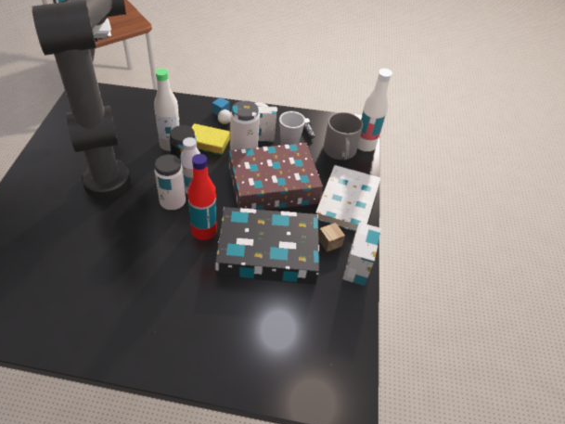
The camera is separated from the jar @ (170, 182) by 1.11m.
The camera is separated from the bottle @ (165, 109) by 1.22m.
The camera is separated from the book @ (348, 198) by 1.23m.
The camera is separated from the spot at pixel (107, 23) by 1.25m.
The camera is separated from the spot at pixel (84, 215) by 1.15m.
